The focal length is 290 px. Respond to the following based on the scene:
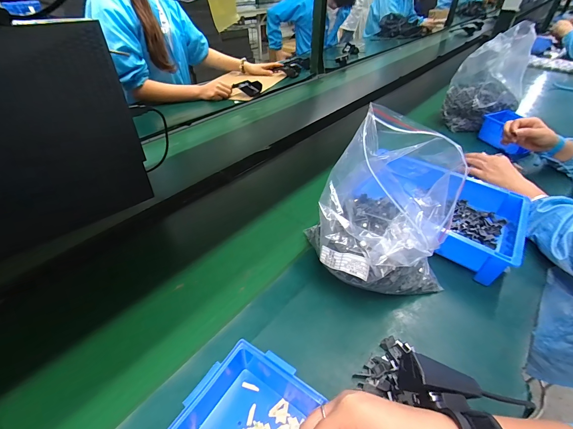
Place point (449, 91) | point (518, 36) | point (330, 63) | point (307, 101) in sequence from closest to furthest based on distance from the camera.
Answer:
point (518, 36) → point (449, 91) → point (307, 101) → point (330, 63)

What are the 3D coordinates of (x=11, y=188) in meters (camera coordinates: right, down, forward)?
(-0.415, -0.039, 0.437)

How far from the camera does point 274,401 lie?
34.7cm

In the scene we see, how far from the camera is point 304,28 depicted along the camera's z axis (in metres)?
1.98

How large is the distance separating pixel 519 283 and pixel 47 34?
0.81 metres

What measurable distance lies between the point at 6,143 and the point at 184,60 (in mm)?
1103

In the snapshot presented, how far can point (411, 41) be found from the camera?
2.38 meters

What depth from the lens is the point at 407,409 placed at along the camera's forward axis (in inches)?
9.10

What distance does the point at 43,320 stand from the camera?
0.50 meters

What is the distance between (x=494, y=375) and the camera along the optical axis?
38.6 centimetres

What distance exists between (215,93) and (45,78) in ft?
2.62

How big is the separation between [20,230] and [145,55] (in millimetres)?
905

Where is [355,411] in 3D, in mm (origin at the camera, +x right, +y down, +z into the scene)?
(51, 144, 212)

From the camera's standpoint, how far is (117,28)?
3.262 feet

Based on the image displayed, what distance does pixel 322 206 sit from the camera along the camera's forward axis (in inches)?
16.31

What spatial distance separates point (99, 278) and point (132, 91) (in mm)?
815

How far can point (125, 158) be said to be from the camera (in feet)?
1.72

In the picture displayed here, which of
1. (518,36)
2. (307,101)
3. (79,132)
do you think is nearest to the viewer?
(79,132)

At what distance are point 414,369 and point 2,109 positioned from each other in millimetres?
587

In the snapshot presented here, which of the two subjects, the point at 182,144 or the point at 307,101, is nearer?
the point at 182,144

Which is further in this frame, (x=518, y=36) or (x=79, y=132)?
(x=518, y=36)

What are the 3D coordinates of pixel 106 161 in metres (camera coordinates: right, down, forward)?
(-0.316, -0.093, 0.510)

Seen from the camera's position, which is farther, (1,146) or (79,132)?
(79,132)
